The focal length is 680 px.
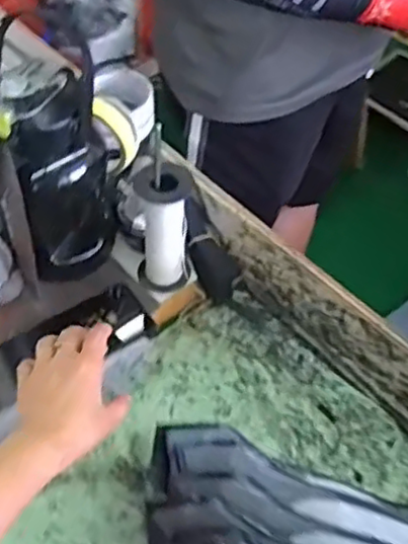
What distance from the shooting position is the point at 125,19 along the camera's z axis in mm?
2031

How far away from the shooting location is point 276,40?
32.29 inches

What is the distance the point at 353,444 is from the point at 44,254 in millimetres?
370

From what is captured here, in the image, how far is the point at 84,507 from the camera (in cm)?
63.5

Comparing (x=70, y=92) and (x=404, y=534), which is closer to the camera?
(x=404, y=534)

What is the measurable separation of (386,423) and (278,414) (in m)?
0.106

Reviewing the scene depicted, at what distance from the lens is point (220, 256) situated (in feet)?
2.515

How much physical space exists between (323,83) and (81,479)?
579 millimetres

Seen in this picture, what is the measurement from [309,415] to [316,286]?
0.438 ft

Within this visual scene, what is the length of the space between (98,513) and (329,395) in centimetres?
26.6

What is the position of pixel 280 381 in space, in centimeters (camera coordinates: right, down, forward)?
(8.0, 11.7, 73.4)

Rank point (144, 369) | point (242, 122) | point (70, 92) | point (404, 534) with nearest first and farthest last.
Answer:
point (404, 534), point (70, 92), point (144, 369), point (242, 122)

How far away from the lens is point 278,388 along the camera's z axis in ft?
2.395

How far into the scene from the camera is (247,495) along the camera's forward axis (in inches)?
21.56

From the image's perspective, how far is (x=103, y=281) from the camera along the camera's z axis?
2.495ft

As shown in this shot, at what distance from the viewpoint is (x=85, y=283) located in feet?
2.451

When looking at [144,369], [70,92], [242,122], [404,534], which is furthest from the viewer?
[242,122]

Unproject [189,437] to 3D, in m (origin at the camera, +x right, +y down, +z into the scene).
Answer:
(-0.013, 0.140, 0.575)

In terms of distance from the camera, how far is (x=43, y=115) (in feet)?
2.010

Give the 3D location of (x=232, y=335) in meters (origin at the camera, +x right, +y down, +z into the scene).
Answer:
(0.030, 0.072, 0.768)

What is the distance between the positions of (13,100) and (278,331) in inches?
14.81

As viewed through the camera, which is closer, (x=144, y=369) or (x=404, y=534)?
(x=404, y=534)
